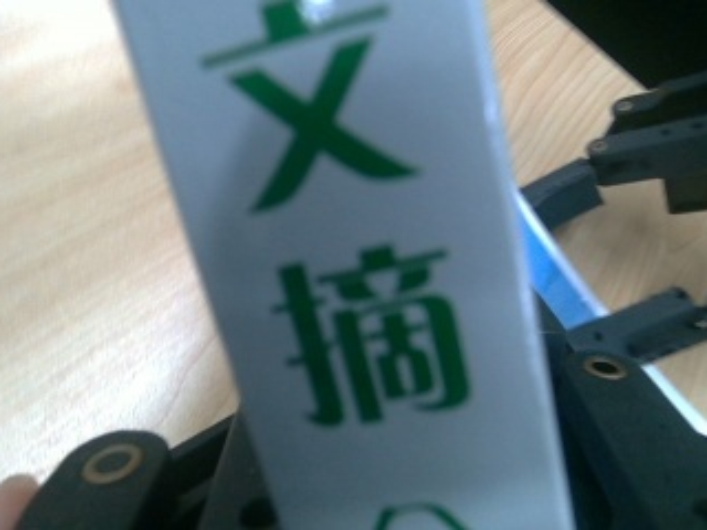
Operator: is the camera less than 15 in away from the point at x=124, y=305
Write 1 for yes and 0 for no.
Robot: 1
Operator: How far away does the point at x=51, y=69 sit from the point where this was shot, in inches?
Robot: I'd estimate 7.1 in.
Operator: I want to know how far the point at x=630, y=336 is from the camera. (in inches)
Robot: Maybe 5.5 in.
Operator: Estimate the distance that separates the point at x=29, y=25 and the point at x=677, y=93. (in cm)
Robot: Roughly 25.1 cm.
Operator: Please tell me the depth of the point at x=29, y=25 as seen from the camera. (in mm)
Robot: The point at x=29, y=25 sits about 186 mm away.
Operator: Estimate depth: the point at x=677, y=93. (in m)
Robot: 0.181 m from the camera.
